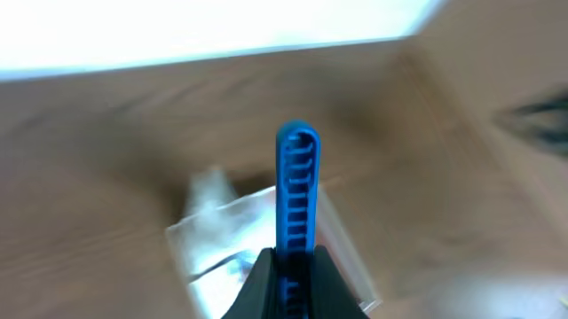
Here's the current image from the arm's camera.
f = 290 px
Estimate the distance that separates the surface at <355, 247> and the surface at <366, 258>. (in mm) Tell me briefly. 26 mm
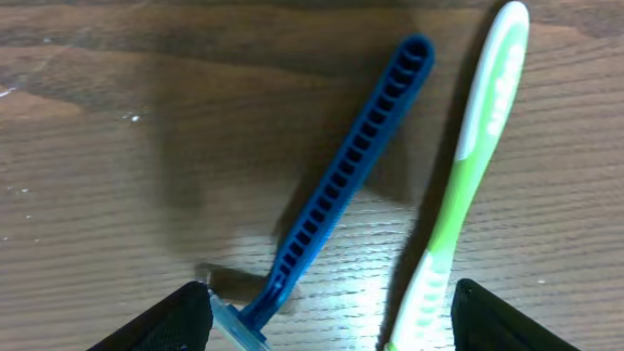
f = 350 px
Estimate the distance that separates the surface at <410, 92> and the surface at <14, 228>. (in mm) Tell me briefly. 143 mm
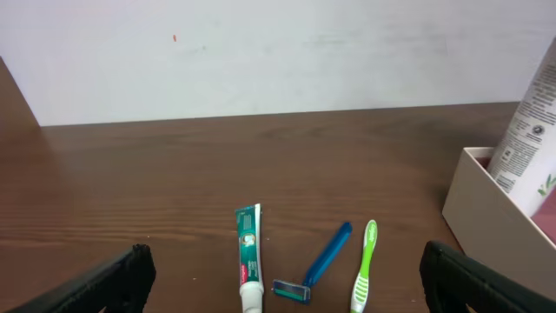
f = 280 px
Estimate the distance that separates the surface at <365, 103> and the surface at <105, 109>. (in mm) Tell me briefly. 562 mm
